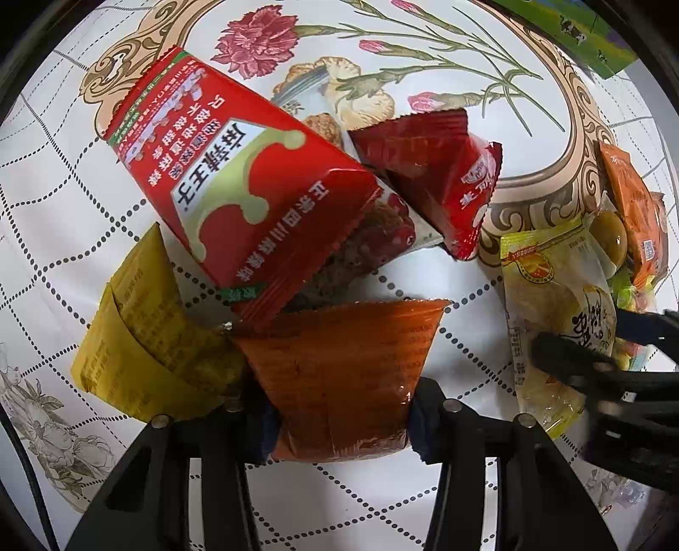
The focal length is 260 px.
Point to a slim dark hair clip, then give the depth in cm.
I don't see a slim dark hair clip.
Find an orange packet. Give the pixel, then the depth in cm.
(344, 364), 8.0 cm
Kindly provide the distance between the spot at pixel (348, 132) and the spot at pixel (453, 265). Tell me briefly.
They're about 7.2 cm apart.
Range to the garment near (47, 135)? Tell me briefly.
I can't spot any garment.
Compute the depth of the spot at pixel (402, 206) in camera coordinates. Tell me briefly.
It's 8.4 cm away.
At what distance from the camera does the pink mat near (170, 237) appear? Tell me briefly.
I don't see the pink mat anywhere in the frame.
